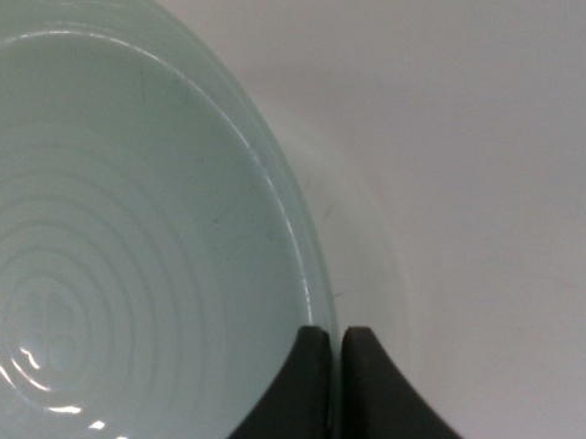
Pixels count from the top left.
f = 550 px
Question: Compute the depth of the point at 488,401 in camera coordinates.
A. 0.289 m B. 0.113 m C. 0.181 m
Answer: C

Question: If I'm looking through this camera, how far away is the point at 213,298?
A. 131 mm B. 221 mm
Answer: A

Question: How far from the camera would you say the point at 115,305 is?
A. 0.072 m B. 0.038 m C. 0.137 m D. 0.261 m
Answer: C

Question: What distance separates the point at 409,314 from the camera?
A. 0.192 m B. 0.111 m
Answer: A

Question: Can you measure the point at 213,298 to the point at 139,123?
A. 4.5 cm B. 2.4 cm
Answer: A

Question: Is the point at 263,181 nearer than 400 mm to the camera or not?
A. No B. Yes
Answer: B

